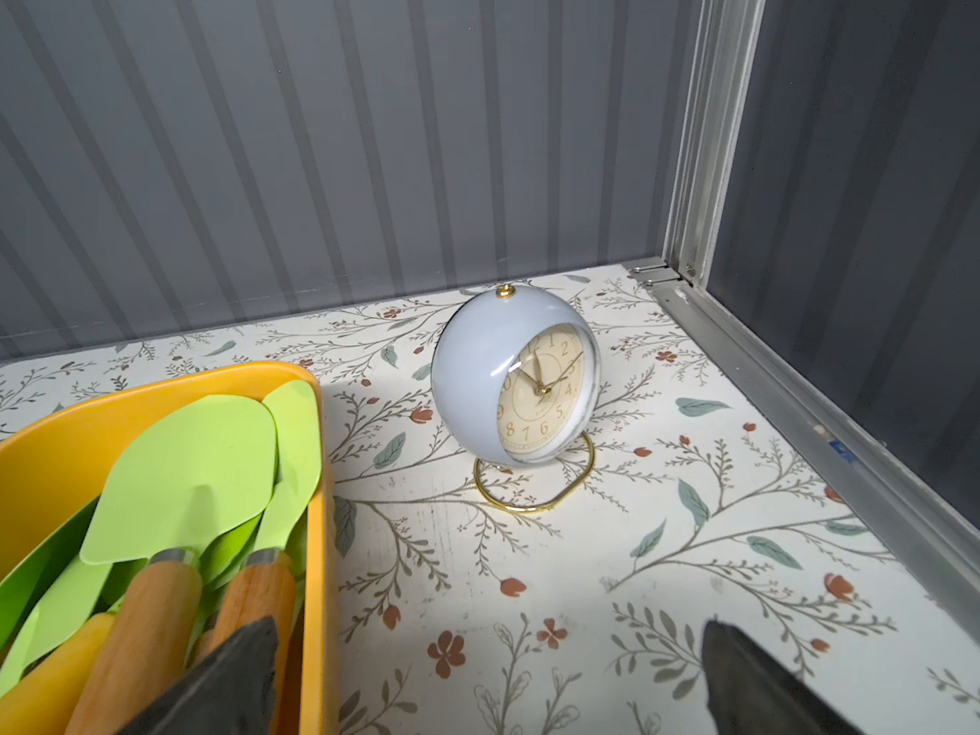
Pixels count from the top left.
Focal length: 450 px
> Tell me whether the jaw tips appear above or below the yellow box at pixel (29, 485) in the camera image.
below
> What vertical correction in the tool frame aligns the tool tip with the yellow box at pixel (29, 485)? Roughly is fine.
5 centimetres down
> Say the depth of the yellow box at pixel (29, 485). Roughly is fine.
22 centimetres
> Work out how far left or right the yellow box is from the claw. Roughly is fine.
23 centimetres left
